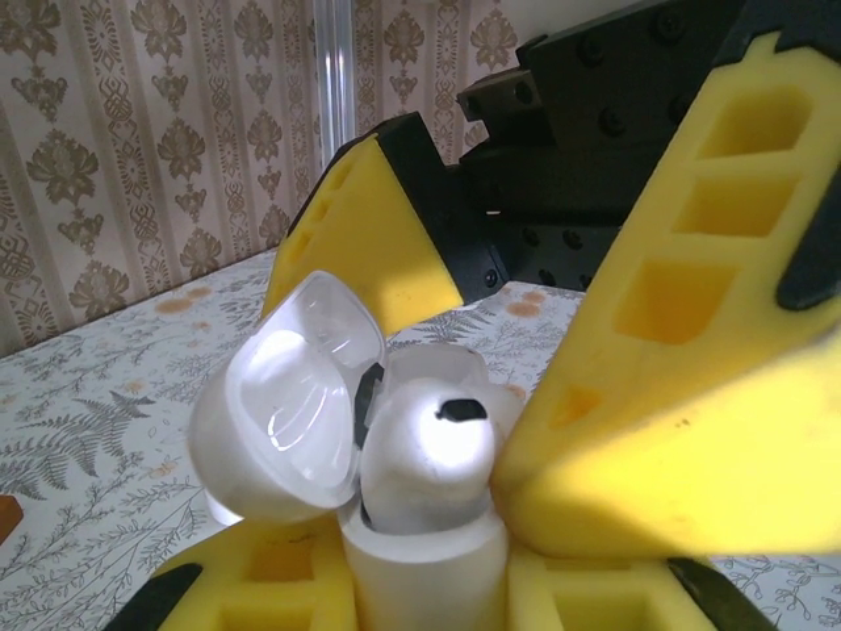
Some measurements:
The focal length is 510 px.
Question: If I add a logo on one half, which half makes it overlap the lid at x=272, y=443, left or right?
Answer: left

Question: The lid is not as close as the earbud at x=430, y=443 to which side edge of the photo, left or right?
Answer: right

